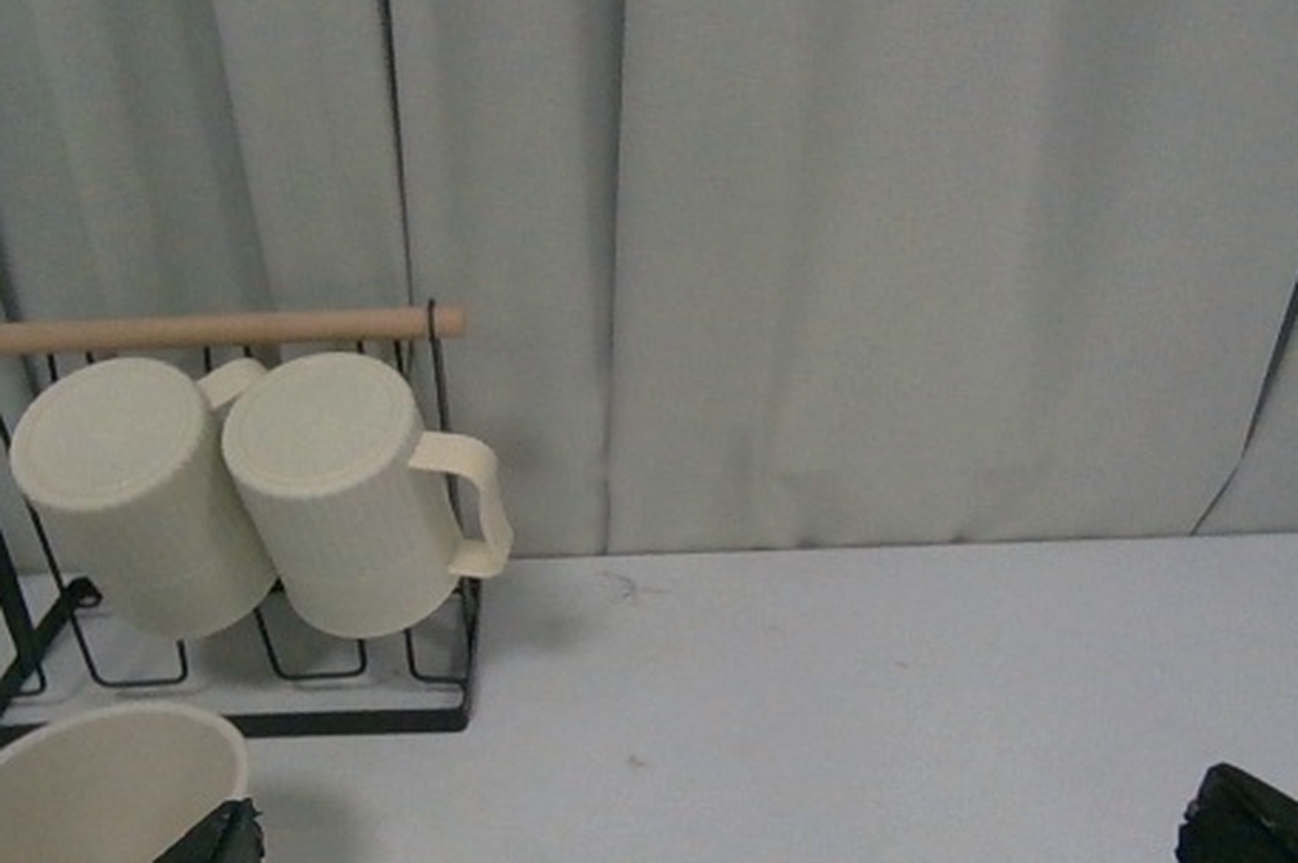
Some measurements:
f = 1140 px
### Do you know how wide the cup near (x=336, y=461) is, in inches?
3.4

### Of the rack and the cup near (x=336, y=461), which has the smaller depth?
cup

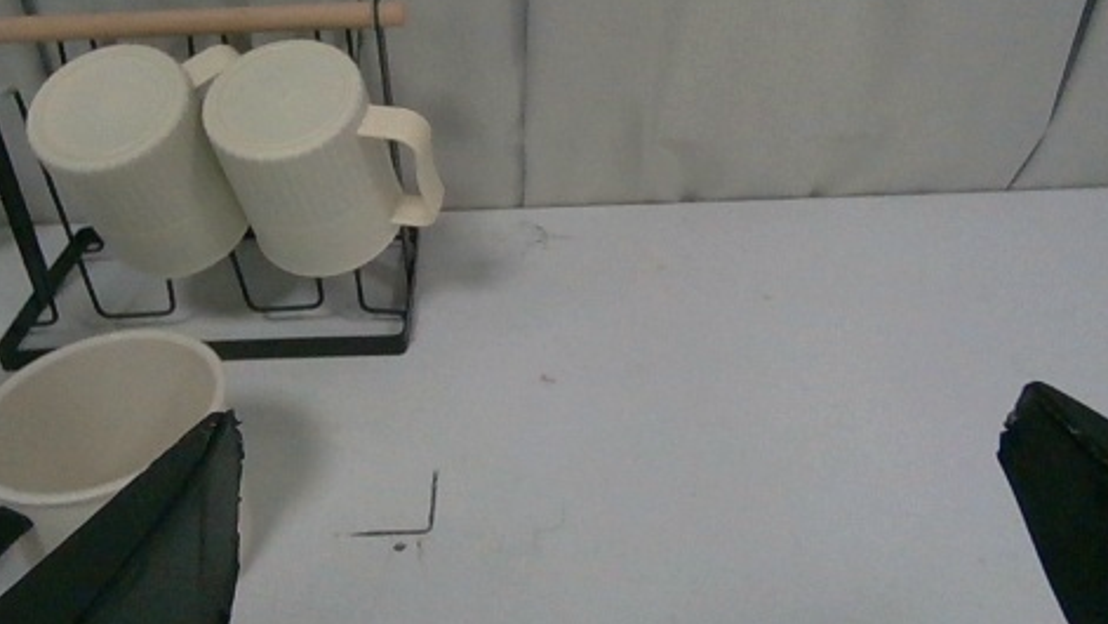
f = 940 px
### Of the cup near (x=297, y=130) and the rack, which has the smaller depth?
cup

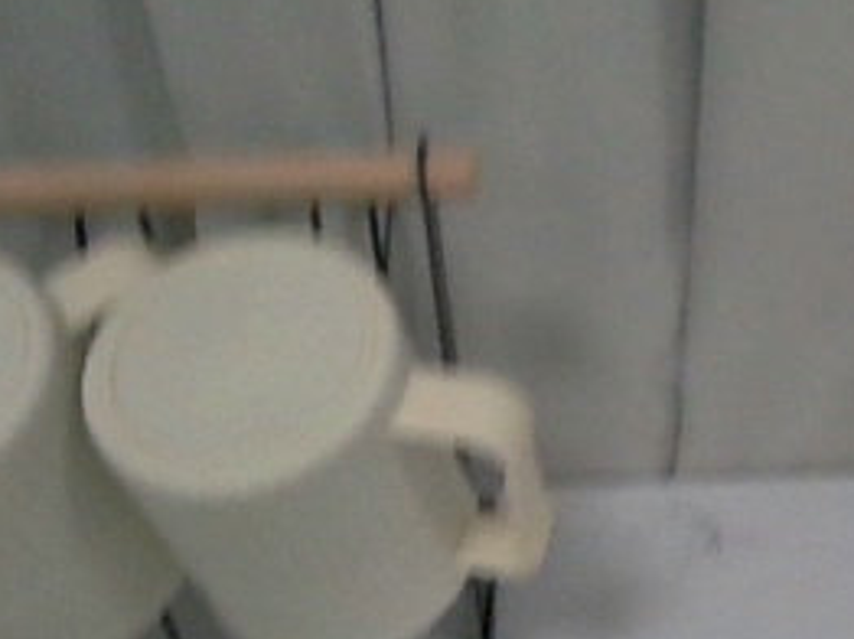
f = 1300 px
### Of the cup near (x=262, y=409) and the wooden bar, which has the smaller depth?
cup

